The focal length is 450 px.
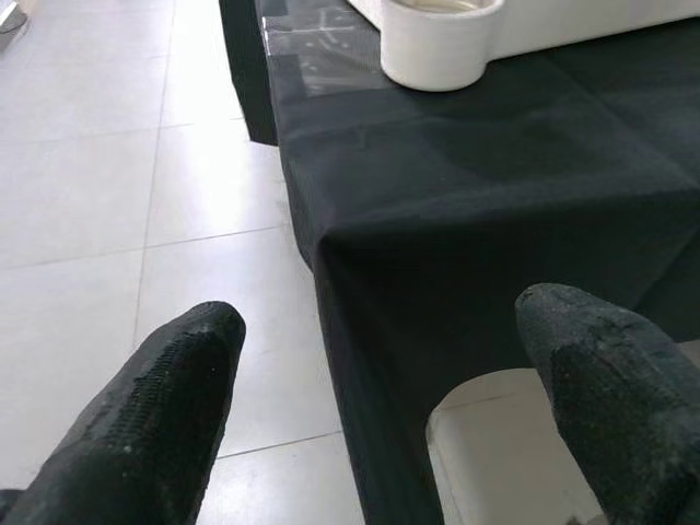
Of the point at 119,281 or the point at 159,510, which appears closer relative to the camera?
the point at 159,510

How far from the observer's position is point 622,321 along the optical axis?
74mm

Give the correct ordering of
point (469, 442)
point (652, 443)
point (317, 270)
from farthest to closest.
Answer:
1. point (469, 442)
2. point (317, 270)
3. point (652, 443)

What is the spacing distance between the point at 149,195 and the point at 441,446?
99.0 cm

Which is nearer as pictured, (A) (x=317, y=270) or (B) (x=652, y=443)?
(B) (x=652, y=443)

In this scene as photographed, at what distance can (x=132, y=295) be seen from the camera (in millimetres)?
1014

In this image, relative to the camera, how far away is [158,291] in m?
1.021

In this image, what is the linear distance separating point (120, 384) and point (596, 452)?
75 mm

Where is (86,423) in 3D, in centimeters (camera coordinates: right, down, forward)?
(-3.8, 2.2, 6.2)

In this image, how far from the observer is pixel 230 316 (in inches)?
3.71

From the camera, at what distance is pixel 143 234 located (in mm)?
1136

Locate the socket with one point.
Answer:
(438,38)

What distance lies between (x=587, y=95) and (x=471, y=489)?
68.4 centimetres

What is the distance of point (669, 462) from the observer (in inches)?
2.24

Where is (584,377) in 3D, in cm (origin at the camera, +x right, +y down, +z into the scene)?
(3.8, 1.9, 7.2)

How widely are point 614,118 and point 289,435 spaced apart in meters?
0.729

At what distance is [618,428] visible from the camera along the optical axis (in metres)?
0.065

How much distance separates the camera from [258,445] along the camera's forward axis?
0.789 meters
